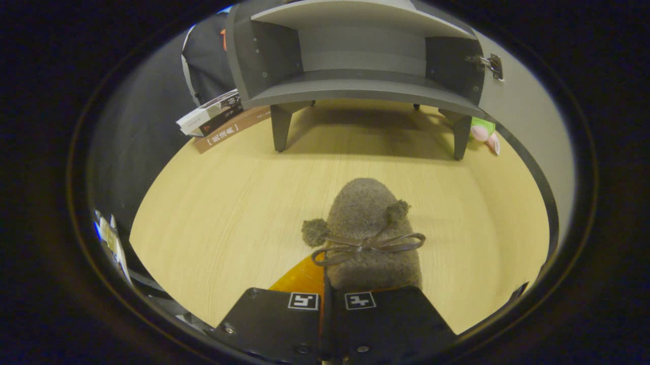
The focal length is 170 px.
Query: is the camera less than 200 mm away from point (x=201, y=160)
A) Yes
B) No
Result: B
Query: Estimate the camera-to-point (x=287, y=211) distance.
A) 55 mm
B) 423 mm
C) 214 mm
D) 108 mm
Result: C
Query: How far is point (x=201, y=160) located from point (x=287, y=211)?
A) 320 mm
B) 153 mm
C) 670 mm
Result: A
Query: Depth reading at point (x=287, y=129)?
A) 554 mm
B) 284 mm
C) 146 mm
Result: B
